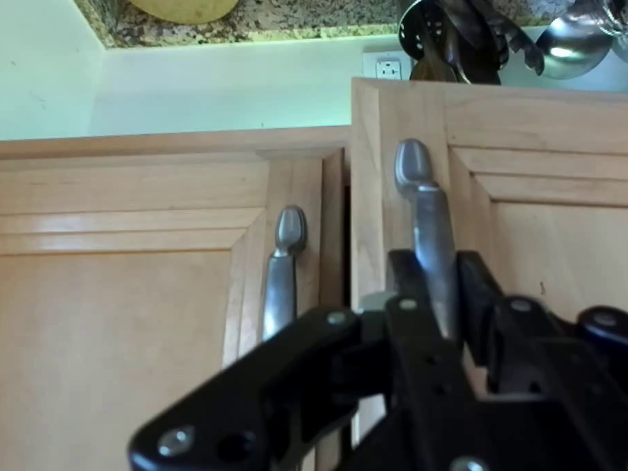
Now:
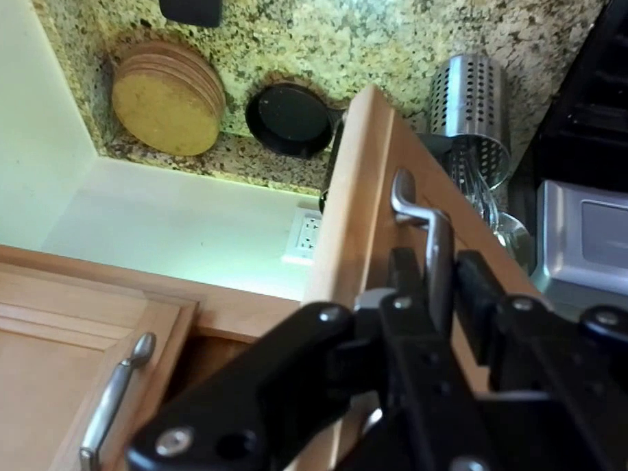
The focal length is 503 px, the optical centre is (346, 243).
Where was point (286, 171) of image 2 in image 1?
[339, 11]
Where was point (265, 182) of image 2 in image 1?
[316, 31]
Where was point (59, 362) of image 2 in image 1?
[171, 278]
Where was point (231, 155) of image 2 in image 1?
[264, 8]
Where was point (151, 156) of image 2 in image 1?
[168, 33]
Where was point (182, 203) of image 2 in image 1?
[224, 81]
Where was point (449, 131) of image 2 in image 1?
out of view
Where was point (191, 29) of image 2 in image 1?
out of view
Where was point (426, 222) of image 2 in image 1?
moved
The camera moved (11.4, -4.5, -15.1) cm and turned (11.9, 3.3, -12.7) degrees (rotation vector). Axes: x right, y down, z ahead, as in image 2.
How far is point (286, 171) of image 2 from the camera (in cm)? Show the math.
Same point in image 1: (339, 11)
Lens distortion: small
With the camera's turn undone = (339, 11) rotated by (-11.9, -3.3, 12.7) degrees = (348, 128)
Disparity in x = 348 - 286 = 62 px
Pixels from centre = 348 - 346 = 2 px
Depth = (focal length * move right - pixels from centre * move ahead) / disparity = (503 * 11.4 - 2 * (-15.1)) / 62 = (5734.2 - (-30.2)) / 62 = 5764.4 / 62 = 93.0 cm
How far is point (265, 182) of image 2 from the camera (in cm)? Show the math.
Same point in image 1: (316, 31)
Lens distortion: small
With the camera's turn undone = (316, 31) rotated by (-11.9, -3.3, 12.7) degrees = (323, 140)
Disparity in x = 323 - 265 = 58 px
Pixels from centre = 323 - 346 = -23 px
Depth = (focal length * move right - pixels from centre * move ahead) / disparity = (503 * 11.4 - (-23) * (-15.1)) / 58 = (5734.2 - 347.3) / 58 = 5386.9 / 58 = 92.9 cm
